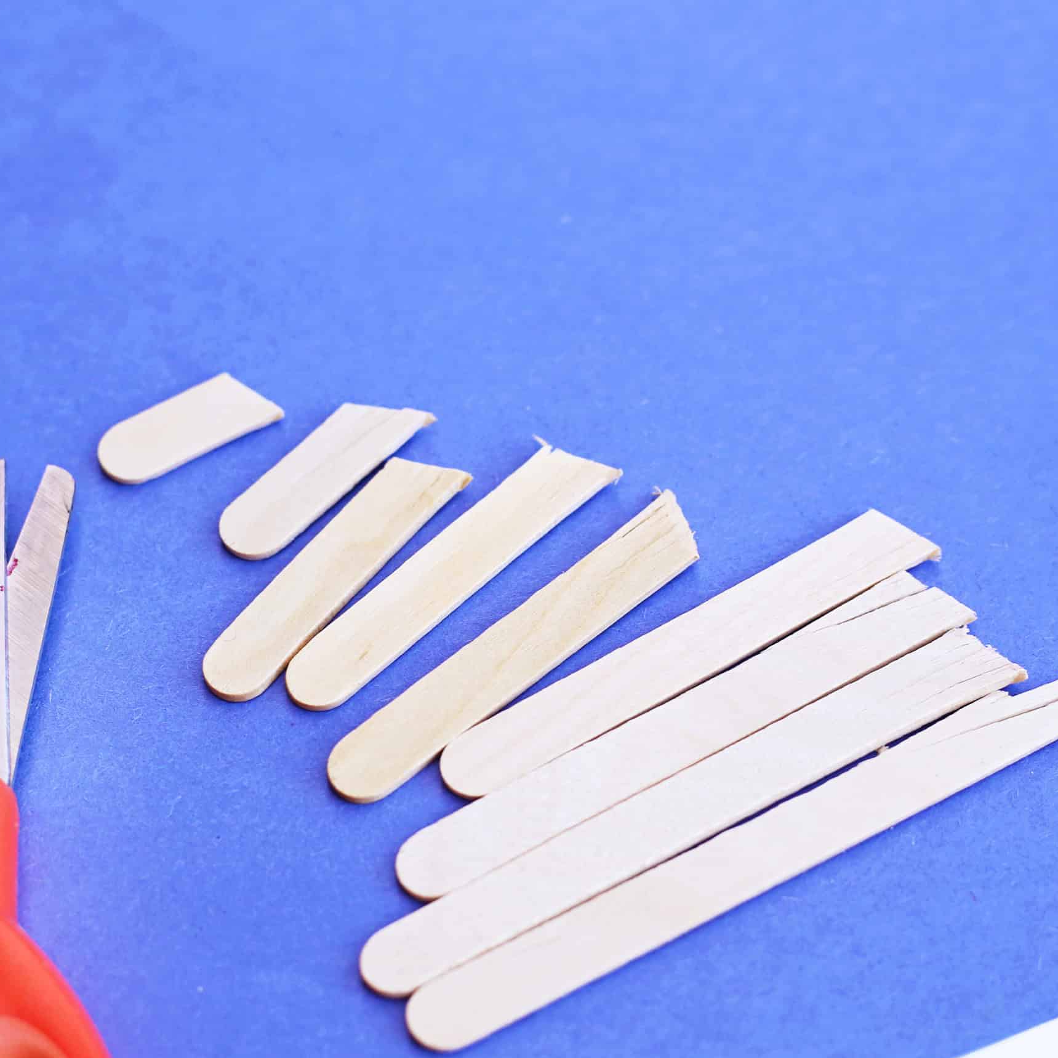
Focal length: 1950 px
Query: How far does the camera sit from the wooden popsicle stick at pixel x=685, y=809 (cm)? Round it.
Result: The depth is 28 cm.
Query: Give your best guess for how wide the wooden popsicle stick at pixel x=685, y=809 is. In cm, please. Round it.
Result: My estimate is 1 cm.
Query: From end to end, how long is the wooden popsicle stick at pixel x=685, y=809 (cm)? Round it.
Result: Estimated 10 cm.
